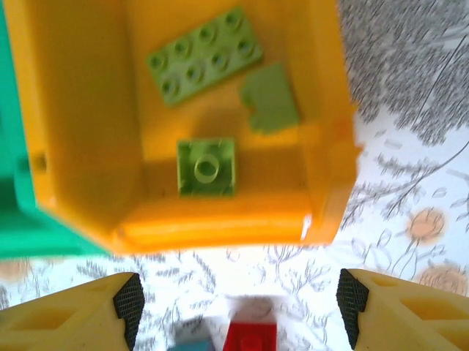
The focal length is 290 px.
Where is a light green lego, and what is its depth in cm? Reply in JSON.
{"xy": [266, 93], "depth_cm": 13.9}
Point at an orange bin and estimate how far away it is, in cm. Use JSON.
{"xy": [101, 127], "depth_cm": 14.1}
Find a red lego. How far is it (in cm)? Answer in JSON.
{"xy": [246, 336], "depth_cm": 17.9}
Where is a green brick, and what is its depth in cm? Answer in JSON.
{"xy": [202, 58], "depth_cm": 16.0}
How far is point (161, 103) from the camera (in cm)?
17.9
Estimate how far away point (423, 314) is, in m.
0.071
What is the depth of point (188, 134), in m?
0.178
